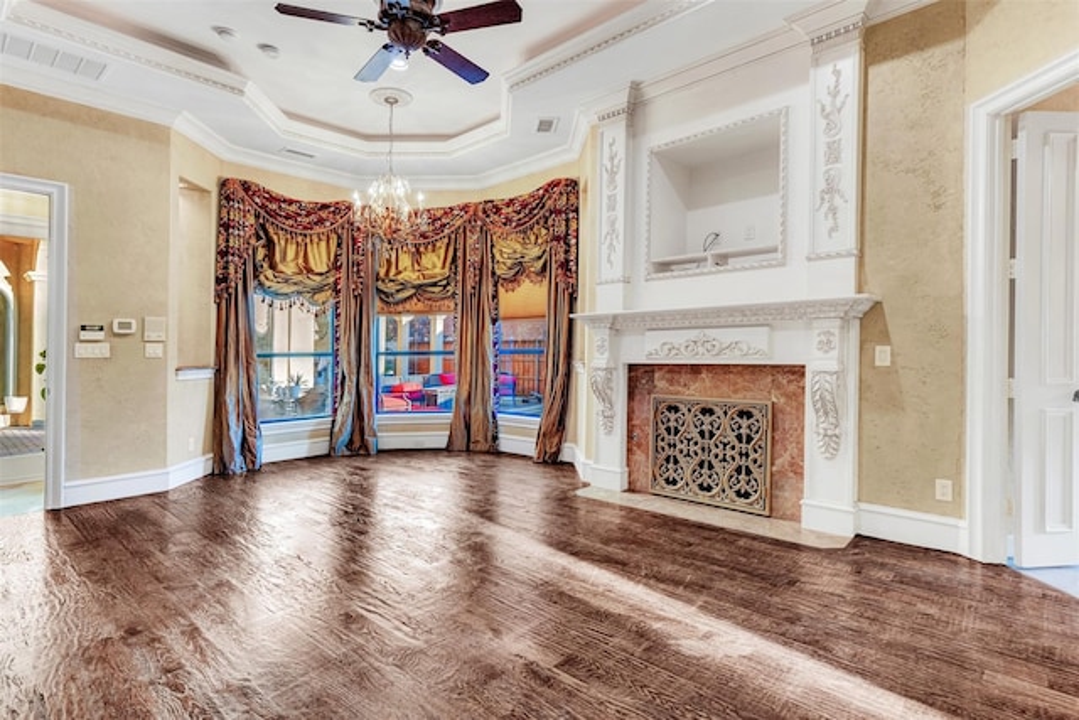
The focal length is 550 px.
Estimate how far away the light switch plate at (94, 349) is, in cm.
443.6
